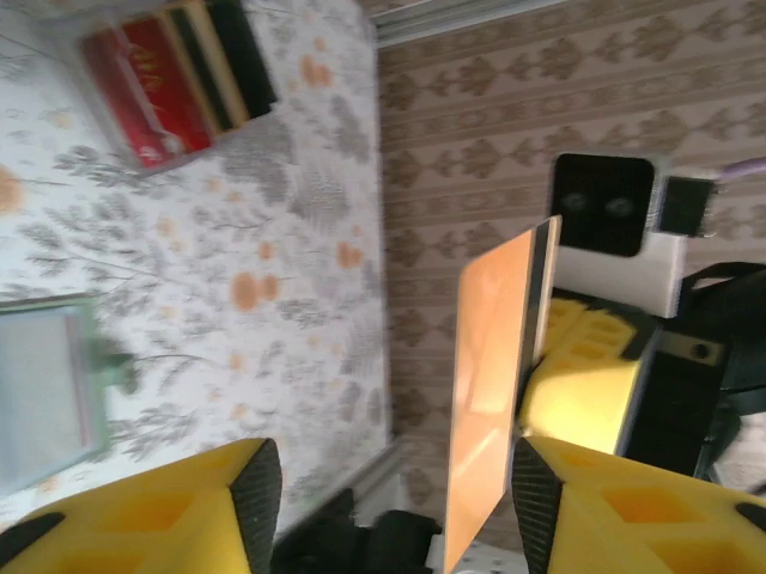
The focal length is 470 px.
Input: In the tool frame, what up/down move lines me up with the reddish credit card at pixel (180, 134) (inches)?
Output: The TCP, moving up or down in gripper coordinates to center on the reddish credit card at pixel (180, 134), needs to go 1.0 in up.
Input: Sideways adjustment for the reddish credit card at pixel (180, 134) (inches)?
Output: For the reddish credit card at pixel (180, 134): 6.0 in left.
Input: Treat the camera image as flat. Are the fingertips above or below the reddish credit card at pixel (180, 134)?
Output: The fingertips appear below the reddish credit card at pixel (180, 134) in the camera image.
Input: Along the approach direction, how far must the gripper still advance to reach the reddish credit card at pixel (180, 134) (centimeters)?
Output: 27.8 cm ahead.
